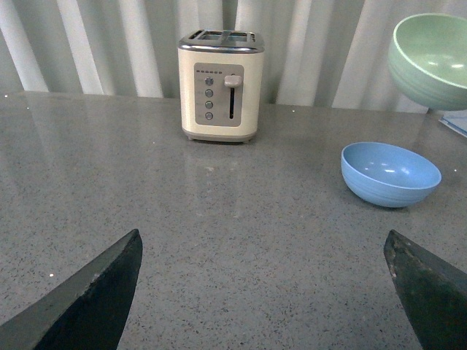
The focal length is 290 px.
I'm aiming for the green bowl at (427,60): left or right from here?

right

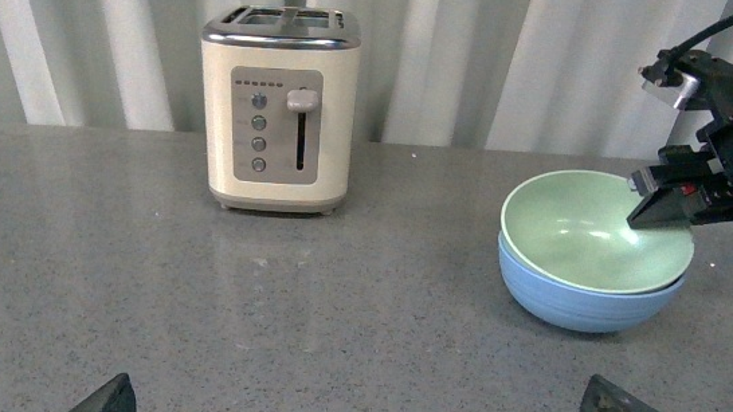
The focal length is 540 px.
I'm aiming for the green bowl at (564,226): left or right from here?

right

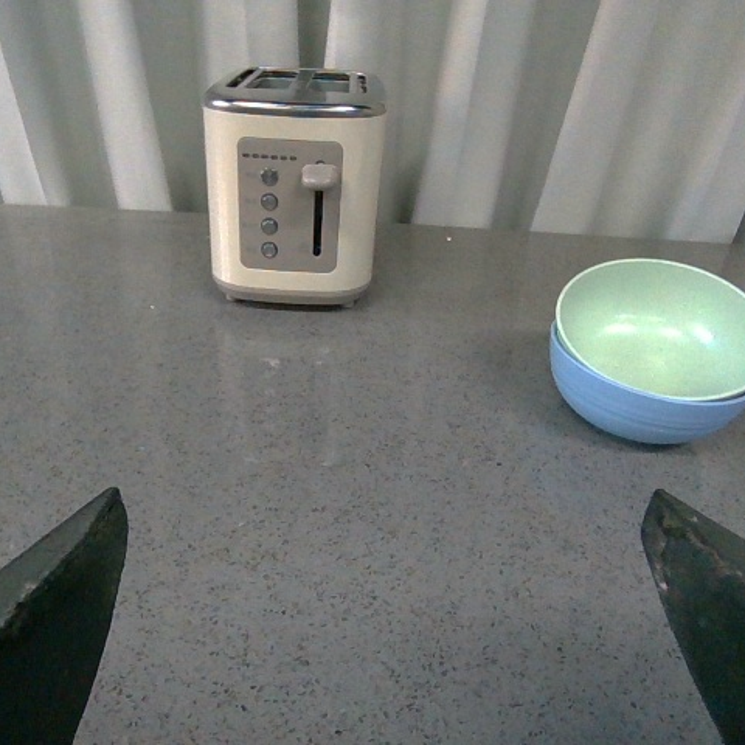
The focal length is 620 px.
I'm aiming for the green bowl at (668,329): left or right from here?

right

